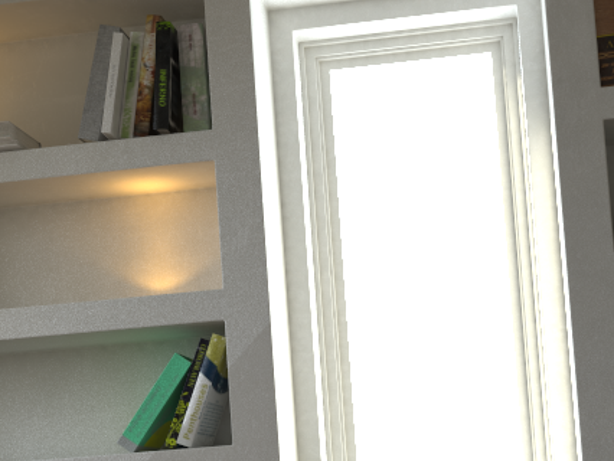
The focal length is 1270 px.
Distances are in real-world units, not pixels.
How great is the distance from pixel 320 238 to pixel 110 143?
513 mm

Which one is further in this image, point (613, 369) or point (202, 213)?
point (202, 213)

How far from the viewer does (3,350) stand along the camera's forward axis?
283cm

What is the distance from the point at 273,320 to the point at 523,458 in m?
0.64

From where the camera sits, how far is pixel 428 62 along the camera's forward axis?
3.02 meters

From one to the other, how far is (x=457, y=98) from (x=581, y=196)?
552mm

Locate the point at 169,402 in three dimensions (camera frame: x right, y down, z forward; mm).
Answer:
(-288, 359, 2648)

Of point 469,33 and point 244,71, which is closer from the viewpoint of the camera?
point 244,71

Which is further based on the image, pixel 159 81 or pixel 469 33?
pixel 469 33

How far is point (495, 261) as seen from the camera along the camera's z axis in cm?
289

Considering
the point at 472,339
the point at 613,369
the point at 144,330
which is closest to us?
the point at 613,369

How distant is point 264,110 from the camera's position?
276 centimetres

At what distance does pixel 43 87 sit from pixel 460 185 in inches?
38.3

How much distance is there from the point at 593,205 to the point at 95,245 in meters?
1.11

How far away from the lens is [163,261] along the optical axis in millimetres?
2862

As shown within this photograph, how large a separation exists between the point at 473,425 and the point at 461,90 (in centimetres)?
78

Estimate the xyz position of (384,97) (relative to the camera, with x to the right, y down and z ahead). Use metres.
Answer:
(0.18, -0.30, 3.02)

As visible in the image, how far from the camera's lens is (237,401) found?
8.41 feet

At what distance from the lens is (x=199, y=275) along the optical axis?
2.84m

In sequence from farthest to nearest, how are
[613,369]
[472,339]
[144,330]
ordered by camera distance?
[472,339] > [144,330] > [613,369]

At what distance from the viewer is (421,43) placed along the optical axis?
9.67ft

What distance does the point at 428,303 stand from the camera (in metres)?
2.90

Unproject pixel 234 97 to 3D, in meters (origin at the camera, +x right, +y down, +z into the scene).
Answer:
(-0.15, -0.27, 2.69)
